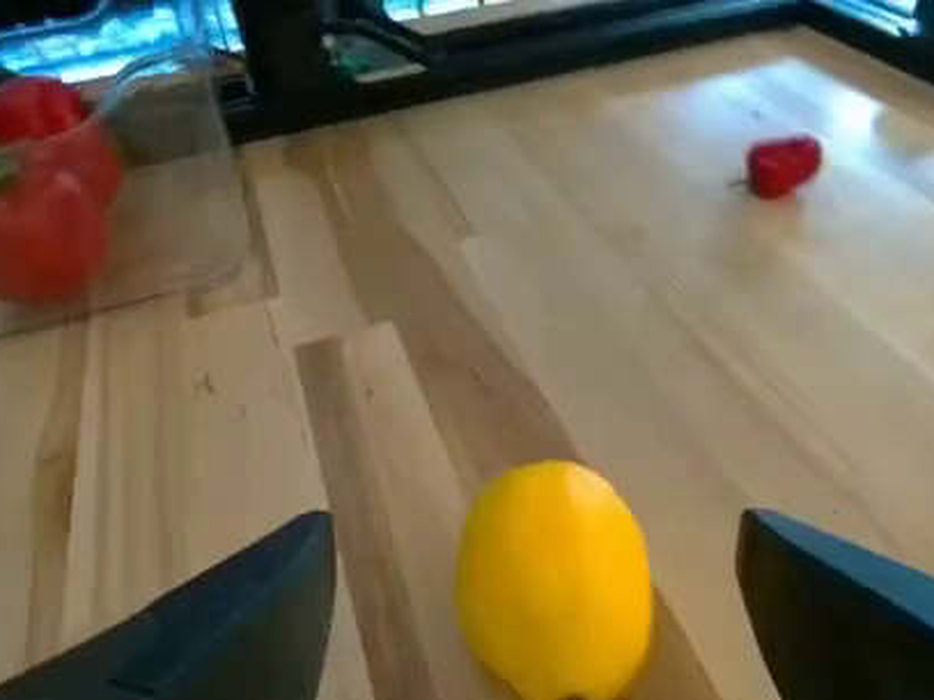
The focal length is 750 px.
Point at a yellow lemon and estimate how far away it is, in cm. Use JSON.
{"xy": [554, 588], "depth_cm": 17.7}
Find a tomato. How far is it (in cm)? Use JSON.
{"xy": [19, 221], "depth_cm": 31.0}
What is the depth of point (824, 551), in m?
0.089
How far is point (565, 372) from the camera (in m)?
0.294
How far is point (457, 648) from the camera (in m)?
0.214
